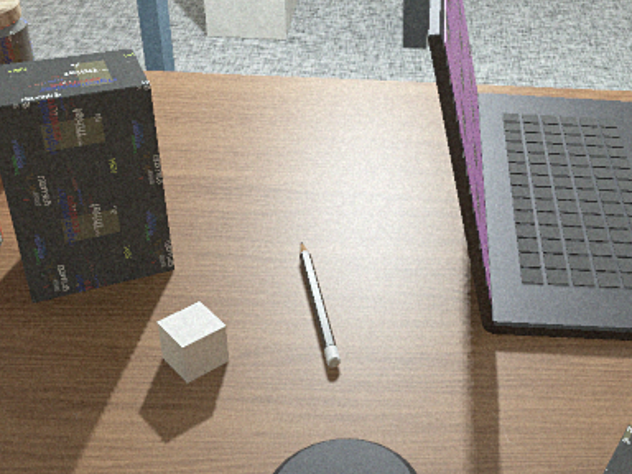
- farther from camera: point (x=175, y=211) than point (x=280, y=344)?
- Yes.
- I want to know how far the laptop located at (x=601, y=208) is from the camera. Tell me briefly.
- About 70.8 centimetres from the camera.
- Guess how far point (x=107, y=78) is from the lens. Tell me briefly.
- 59.2 centimetres, roughly.
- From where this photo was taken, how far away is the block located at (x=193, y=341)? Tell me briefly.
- 56.8 centimetres or so.
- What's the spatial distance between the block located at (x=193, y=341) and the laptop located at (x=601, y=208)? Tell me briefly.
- They're about 35.2 centimetres apart.
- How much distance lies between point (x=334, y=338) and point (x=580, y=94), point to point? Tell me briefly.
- Roughly 45.1 centimetres in a straight line.
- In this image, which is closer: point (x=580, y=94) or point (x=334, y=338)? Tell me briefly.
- Point (x=334, y=338) is the nearer one.
